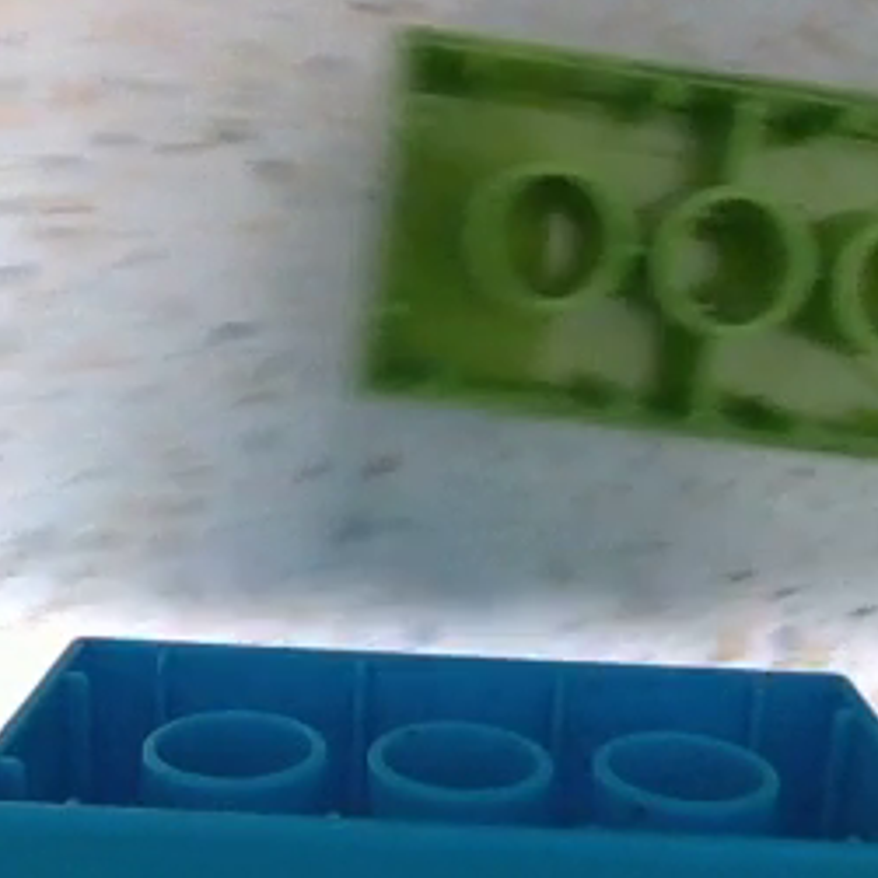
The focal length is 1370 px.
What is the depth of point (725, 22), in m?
0.14
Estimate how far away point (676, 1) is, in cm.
13.8
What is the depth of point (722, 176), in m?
0.12
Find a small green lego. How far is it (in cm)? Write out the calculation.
Location: (627, 243)
Edge pixels: (713, 435), (763, 81)
Span in the image = √((763 - 713)² + (435 - 81)²) = 358 px
True span ≈ 3.1 cm
Depth = focal length · true span / span in the image = 1370 · 3.1 / 358 = 11.9 cm
